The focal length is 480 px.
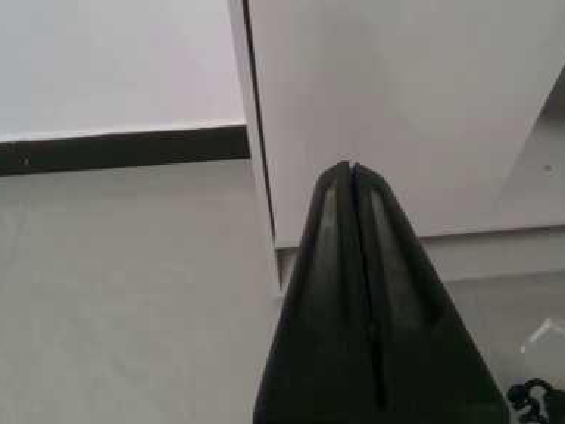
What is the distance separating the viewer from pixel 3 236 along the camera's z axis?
63.3 cm

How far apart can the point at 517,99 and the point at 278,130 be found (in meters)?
0.178

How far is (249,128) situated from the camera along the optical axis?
1.140 feet

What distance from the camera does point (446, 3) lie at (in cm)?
28.1

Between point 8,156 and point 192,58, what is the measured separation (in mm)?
295

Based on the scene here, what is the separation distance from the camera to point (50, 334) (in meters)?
0.558

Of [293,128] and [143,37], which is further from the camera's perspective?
[143,37]

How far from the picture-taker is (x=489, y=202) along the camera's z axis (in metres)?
0.441

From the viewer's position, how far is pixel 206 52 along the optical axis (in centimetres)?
56.2

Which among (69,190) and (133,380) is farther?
(69,190)

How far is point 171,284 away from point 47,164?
255mm

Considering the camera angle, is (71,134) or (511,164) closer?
(511,164)

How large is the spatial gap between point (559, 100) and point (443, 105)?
313 mm

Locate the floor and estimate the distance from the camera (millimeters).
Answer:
[64,312], 571 millimeters

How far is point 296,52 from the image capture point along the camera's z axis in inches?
11.90

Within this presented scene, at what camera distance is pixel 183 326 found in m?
0.557

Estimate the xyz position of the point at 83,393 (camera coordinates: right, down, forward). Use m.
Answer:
(-0.211, 0.192, 0.520)

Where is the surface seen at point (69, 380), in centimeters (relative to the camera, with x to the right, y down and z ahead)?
(-22.9, 18.1, 52.8)
